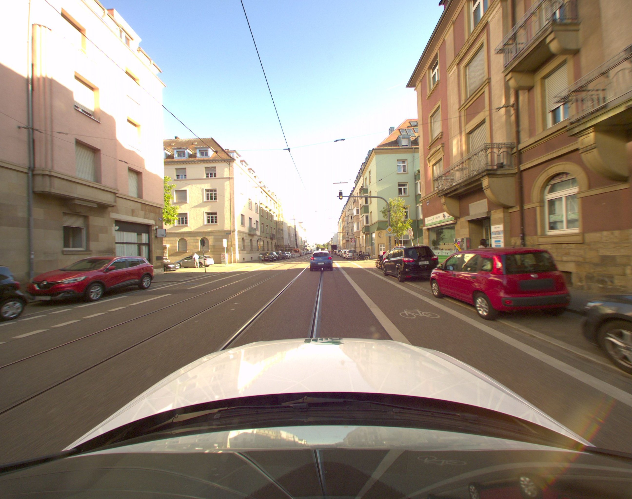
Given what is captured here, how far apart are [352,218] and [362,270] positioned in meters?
45.8

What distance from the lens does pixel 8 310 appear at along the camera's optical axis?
640 centimetres

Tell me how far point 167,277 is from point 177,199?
73.5 ft

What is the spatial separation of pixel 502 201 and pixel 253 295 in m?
10.1

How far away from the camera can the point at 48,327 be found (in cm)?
544

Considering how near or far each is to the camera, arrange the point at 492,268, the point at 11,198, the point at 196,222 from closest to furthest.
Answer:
1. the point at 492,268
2. the point at 11,198
3. the point at 196,222

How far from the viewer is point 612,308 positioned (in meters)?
2.98

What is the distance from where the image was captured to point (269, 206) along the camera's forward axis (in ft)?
179

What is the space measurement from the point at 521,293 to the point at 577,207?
4597 mm

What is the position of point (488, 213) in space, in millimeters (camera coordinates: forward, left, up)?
(10232, -7280, 1472)

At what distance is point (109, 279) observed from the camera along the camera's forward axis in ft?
30.8

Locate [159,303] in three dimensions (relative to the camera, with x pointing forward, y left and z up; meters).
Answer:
(7.70, 5.24, -1.79)

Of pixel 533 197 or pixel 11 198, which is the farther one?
pixel 11 198

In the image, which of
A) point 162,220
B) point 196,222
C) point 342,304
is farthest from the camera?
point 196,222

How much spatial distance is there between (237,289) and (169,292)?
285 cm

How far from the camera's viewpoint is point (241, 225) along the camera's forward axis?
3589 centimetres

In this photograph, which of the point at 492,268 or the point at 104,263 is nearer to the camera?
the point at 492,268

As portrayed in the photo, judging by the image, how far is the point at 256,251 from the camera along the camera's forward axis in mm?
42862

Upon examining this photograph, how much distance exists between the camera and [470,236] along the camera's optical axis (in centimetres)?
1185

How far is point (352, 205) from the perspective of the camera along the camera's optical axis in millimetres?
62395

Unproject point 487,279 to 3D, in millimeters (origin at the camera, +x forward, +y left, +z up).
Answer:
(5112, -3601, -662)

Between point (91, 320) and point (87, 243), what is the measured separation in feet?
32.2

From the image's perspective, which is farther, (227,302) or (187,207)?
(187,207)
